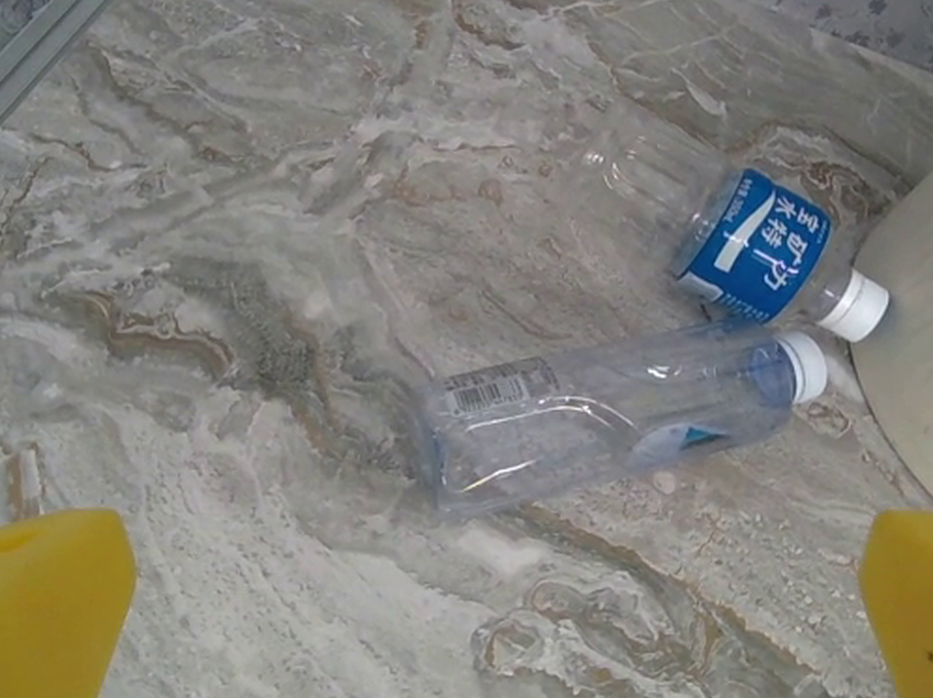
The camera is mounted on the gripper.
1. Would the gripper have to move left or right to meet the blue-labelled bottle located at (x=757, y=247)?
The blue-labelled bottle located at (x=757, y=247) lies to the gripper's right.
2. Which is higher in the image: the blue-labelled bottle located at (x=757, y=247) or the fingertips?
In the image, the blue-labelled bottle located at (x=757, y=247) appears higher than the fingertips.
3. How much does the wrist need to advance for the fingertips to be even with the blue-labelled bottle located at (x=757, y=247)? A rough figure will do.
In the gripper's forward direction, the gap from the tips to the blue-labelled bottle located at (x=757, y=247) measures 23 cm.
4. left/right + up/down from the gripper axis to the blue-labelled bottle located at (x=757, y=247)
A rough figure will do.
The sideways and vertical offset from the gripper's axis to the blue-labelled bottle located at (x=757, y=247) is 12 cm to the right and 6 cm down.
